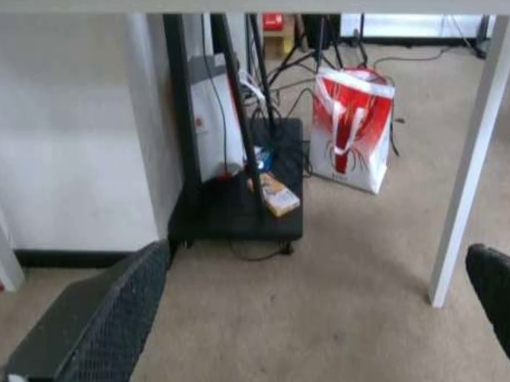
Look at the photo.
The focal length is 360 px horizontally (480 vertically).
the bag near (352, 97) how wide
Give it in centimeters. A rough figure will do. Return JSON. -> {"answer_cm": 29}
